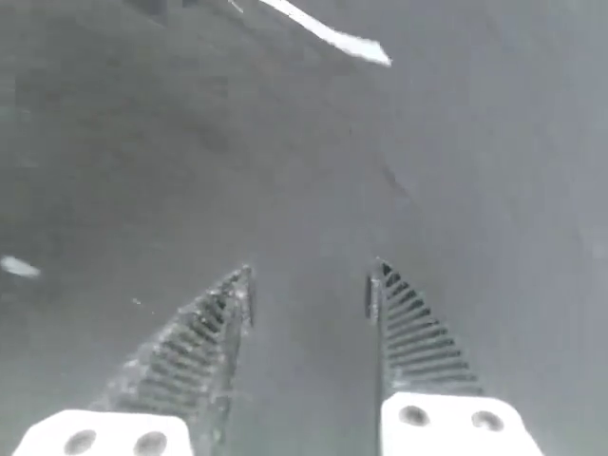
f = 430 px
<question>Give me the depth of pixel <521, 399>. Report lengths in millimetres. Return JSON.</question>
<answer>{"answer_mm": 275}</answer>
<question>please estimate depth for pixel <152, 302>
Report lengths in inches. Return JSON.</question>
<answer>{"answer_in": 7.9}</answer>
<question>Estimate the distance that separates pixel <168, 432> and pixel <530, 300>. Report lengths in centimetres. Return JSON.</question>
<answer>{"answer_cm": 25.8}</answer>
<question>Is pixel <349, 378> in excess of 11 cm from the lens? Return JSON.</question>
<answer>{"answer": true}</answer>
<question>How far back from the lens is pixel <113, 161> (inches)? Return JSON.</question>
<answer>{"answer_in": 7.5}</answer>
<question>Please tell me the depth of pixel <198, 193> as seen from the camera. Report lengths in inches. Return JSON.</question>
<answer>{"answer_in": 8.0}</answer>
